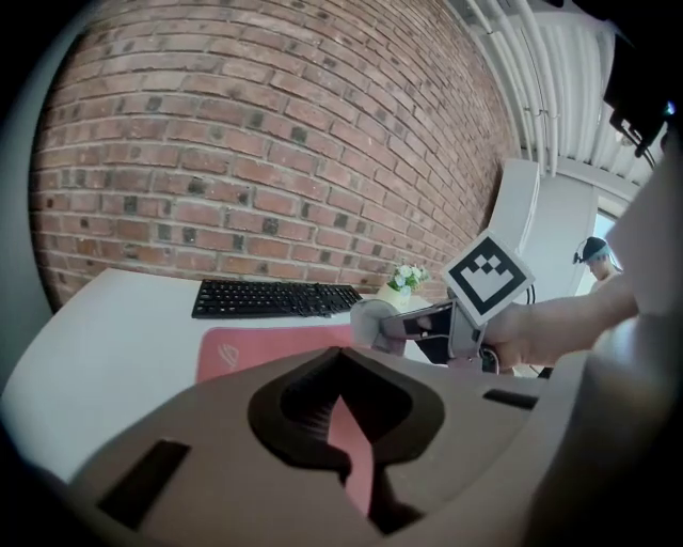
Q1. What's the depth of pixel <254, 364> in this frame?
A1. 210 millimeters

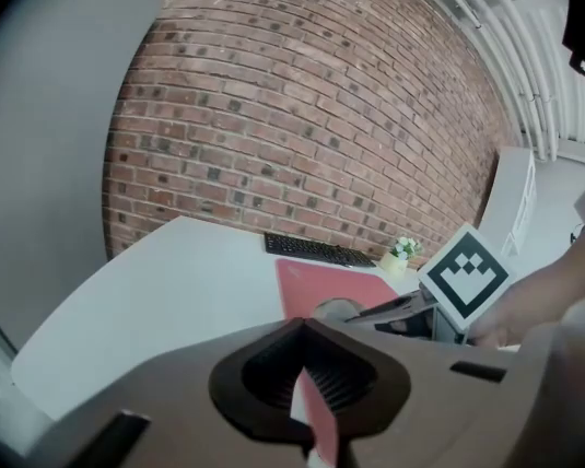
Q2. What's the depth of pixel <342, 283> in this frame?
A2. 437 millimeters

